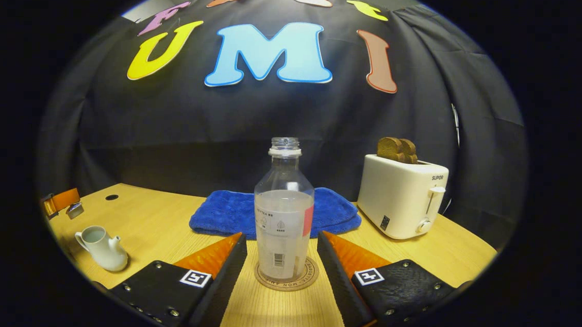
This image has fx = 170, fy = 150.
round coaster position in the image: [287, 287]
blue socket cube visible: no
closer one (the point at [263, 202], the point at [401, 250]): the point at [263, 202]
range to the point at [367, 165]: 383mm
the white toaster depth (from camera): 234mm
